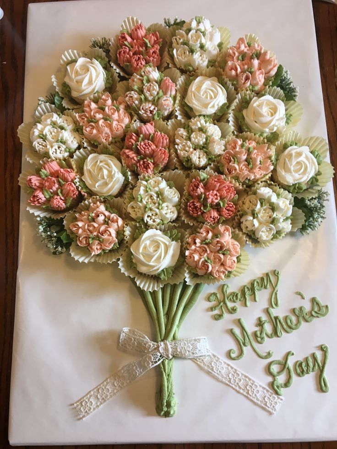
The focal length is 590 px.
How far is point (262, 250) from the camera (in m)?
0.762
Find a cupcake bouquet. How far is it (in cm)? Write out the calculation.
Location: (172, 164)
Endpoints: (87, 414), (208, 21)
Apparent size = sqrt((208 - 87)^2 + (414 - 21)^2) = 411 px
Real size: about 51.4 cm
Depth = focal length * real size / apparent size = 590 * 51.4 / 411 = 73.8 cm
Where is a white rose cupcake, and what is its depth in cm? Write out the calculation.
Location: (264, 114)
Endpoints: (231, 113), (301, 114)
Apparent size = sqrt((301 - 231)^2 + (114 - 113)^2) = 70 px
Real size: about 9.0 cm
Depth = focal length * real size / apparent size = 590 * 9.0 / 70 = 75.9 cm
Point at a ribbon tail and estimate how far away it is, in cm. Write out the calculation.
Location: (240, 382)
Endpoints: (193, 358), (279, 406)
Apparent size = sqrt((279 - 193)^2 + (406 - 358)^2) = 98 px
Real size: about 12.0 cm
Depth = focal length * real size / apparent size = 590 * 12.0 / 98 = 72.2 cm
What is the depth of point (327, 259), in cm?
76.0
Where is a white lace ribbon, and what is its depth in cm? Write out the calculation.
Location: (168, 353)
Endpoints: (77, 400), (282, 398)
Apparent size = sqrt((282 - 77)^2 + (400 - 398)^2) = 205 px
Real size: about 25.0 cm
Depth = focal length * real size / apparent size = 590 * 25.0 / 205 = 72.0 cm
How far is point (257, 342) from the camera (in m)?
0.734
